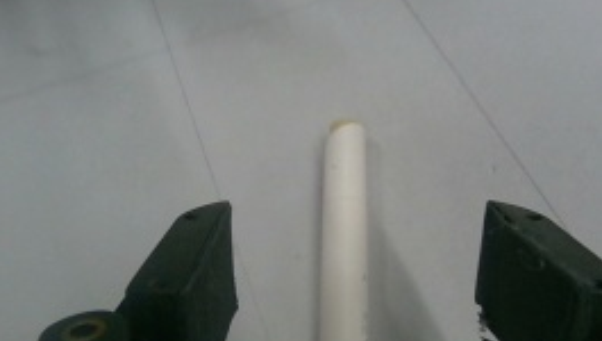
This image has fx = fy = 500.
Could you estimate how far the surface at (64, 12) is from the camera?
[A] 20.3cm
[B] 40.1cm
[A] 20.3cm
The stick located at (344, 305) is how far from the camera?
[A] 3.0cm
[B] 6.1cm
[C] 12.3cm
[C] 12.3cm
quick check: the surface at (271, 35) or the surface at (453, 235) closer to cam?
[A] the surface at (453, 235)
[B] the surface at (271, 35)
[A] the surface at (453, 235)
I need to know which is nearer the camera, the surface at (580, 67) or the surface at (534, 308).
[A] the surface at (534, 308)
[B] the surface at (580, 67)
[A] the surface at (534, 308)
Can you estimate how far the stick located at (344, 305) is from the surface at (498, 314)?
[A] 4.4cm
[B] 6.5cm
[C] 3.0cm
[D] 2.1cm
[A] 4.4cm
